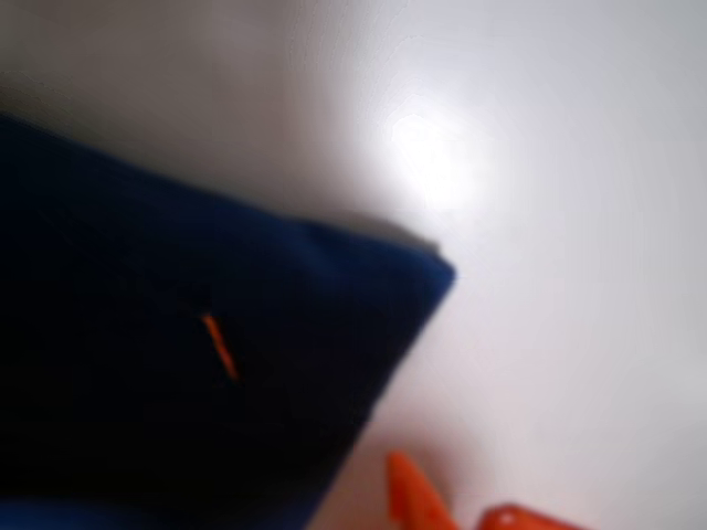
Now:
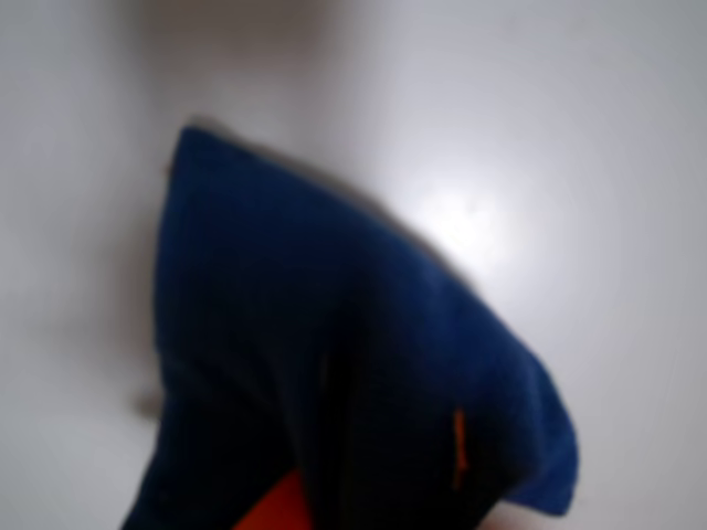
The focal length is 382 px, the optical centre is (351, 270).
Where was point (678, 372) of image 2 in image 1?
[690, 289]
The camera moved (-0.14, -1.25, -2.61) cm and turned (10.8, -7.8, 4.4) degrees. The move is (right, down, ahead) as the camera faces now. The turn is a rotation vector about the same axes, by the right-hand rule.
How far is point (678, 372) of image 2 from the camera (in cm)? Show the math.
Same point in image 1: (690, 289)
Lens distortion: small
Corrected for the turn = (690, 289) rotated by (-10.8, 7.8, -4.4) degrees = (810, 338)
Parallax in x = 810 - 678 = 132 px
Pixels from centre = 810 - 351 = 459 px
Depth = (focal length * move right - pixels from centre * move ahead) / parallax = (382 * (-0.14) - 459 * (-2.61)) / 132 = (-53.48 - (-1197.99)) / 132 = 1144.51 / 132 = 8.7 cm
